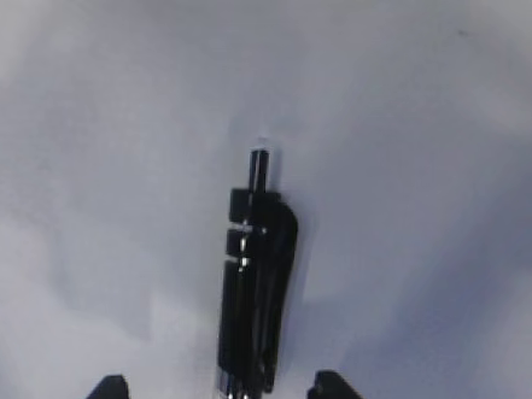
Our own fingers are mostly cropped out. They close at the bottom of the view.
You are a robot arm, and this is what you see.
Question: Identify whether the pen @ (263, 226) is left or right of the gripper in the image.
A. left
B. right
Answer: B.

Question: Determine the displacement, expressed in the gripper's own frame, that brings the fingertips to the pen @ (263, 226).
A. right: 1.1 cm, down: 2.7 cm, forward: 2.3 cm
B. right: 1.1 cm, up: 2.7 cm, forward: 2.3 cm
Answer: B.

